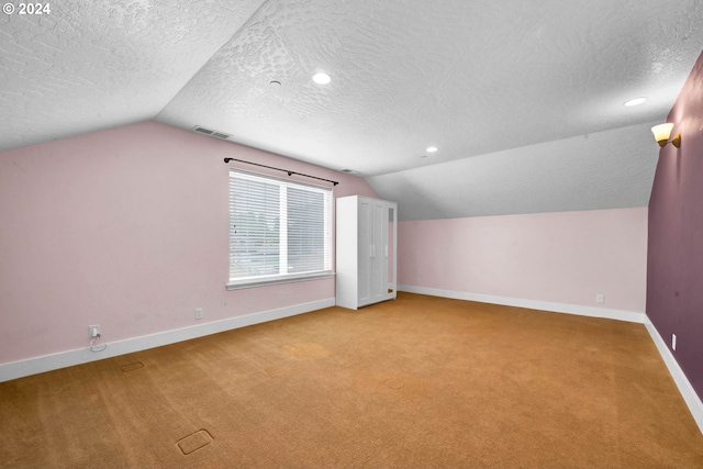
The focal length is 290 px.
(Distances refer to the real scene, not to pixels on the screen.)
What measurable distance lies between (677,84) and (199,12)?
12.0ft

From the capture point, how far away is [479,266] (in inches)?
238

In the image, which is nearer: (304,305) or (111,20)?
(111,20)

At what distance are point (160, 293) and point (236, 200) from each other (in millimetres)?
1505

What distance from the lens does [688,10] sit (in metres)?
1.63

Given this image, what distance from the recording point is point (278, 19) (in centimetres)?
174

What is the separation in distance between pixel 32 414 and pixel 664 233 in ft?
19.6

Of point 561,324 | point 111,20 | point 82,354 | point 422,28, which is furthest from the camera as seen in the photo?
point 561,324

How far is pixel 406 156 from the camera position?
183 inches

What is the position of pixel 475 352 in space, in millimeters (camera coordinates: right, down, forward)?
(1371, 1304, 3256)

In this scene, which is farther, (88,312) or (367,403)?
(88,312)

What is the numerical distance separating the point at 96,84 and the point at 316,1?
65.2 inches

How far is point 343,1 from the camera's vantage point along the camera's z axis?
159 cm

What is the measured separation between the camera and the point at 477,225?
6121 millimetres

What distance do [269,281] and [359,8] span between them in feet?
11.9

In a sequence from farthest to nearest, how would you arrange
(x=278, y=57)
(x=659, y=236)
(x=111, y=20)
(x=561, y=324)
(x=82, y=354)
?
(x=561, y=324) > (x=659, y=236) > (x=82, y=354) > (x=278, y=57) > (x=111, y=20)

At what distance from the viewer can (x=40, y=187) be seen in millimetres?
2721

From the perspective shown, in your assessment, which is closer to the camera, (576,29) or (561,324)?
(576,29)

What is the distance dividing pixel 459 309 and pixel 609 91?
3.80 meters

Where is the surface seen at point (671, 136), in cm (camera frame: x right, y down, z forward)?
(315, -96, 289)

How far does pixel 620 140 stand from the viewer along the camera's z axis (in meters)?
3.62

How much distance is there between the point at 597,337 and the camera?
12.3 feet

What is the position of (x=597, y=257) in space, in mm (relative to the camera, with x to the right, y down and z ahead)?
(4032, 379, 4820)
